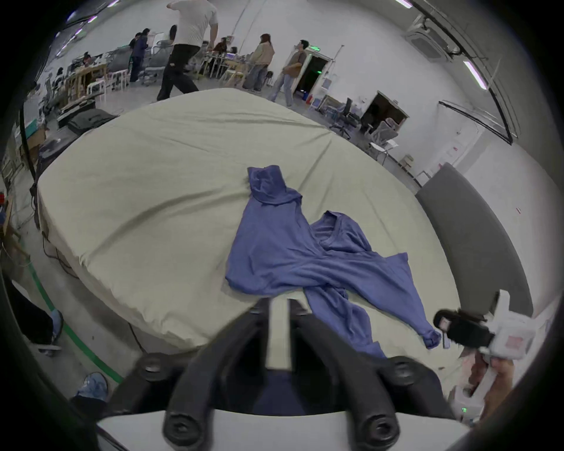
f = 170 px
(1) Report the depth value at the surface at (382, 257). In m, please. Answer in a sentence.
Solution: The surface at (382, 257) has a depth from the camera of 0.392 m.
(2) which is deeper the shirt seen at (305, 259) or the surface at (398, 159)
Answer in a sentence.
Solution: Ranking the shirt seen at (305, 259) and the surface at (398, 159) by depth, the farther comes out as the surface at (398, 159).
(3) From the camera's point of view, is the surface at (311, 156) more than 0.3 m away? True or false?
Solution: True.
